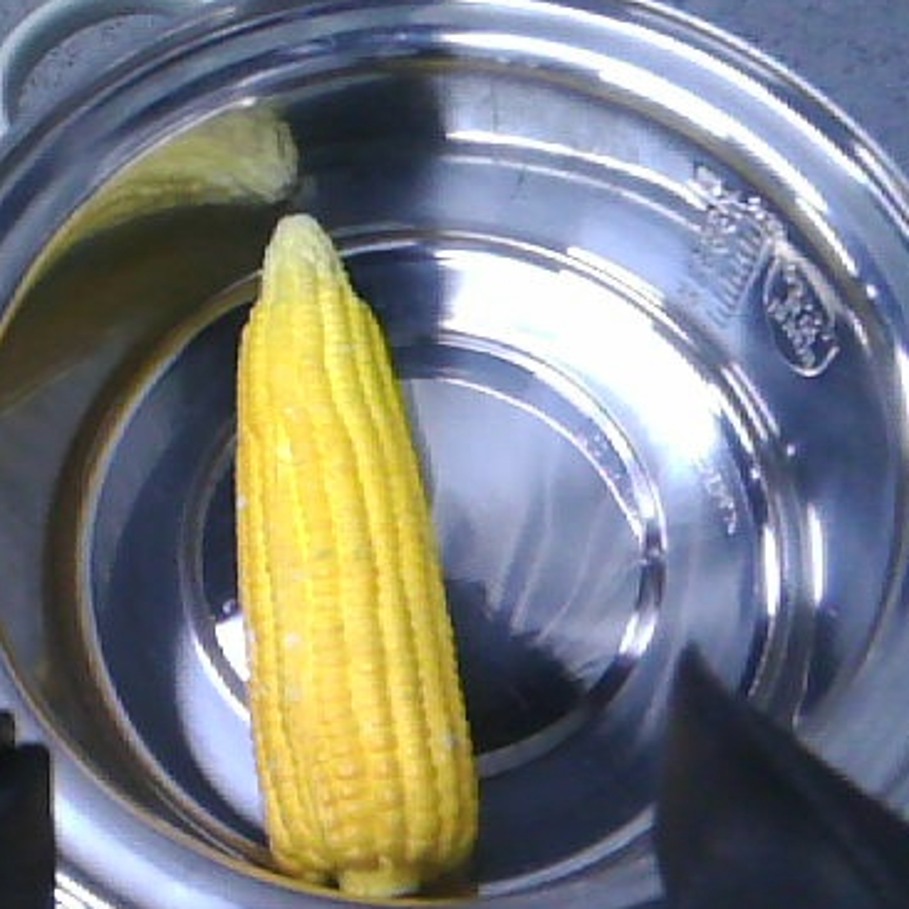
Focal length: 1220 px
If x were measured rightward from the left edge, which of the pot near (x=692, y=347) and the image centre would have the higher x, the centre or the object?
the object
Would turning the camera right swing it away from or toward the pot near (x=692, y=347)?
toward
